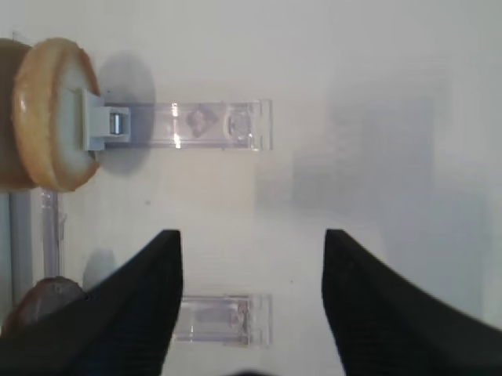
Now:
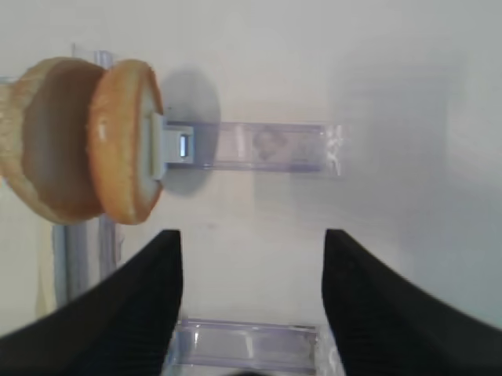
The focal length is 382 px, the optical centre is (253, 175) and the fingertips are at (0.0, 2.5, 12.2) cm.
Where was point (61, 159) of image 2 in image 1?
out of view
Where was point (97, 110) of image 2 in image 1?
[19, 80]
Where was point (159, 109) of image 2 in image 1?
[94, 90]
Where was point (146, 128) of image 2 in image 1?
[71, 100]
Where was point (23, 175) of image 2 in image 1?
out of view
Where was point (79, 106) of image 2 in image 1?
[8, 81]
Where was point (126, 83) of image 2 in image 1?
[47, 55]
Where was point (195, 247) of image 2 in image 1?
[134, 224]
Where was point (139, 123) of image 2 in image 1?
[58, 90]
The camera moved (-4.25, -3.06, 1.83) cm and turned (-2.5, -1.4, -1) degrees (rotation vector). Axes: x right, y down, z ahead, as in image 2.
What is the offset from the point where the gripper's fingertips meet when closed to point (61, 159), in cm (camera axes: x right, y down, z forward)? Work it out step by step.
In image 1: out of view, so can't triangulate
Depth by eye: about 19.8 cm
Right of the camera: about -9.8 cm
Down from the camera: about -0.9 cm
Offset = (right, down, depth) - fingertips = (-9.8, -0.9, 19.8) - (0.0, 2.5, 12.2) = (-9.8, -3.4, 7.6) cm
Between the fingers? no
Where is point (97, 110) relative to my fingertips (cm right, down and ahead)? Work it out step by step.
In image 1: (19, 80)
Lens distortion: small
Without the rotation = (19, 80) rotated by (2.5, 1.4, 1) degrees = (31, 60)
Shift in x = 31 - 97 = -66 px
Pixels from centre = 31 - 253 = -222 px
Depth = (focal length * move right - pixels from centre * move ahead) / shift = (382 * (-4.25) - (-222) * 1.83) / (-66) = (-1623.5 - (-406.26)) / (-66) = -1217.24 / (-66) = 18.4 cm
Right of the camera = (x - centre x) * depth / focal length = (97 - 253) * 18.4 / 382 = -7.5 cm
Down from the camera = (y - centre y) * depth / focal length = (110 - 175) * 18.4 / 382 = -3.1 cm
Offset = (right, down, depth) - fingertips = (-7.5, -3.1, 18.4) - (0.0, 2.5, 12.2) = (-7.5, -5.6, 6.2) cm
Between the fingers? no
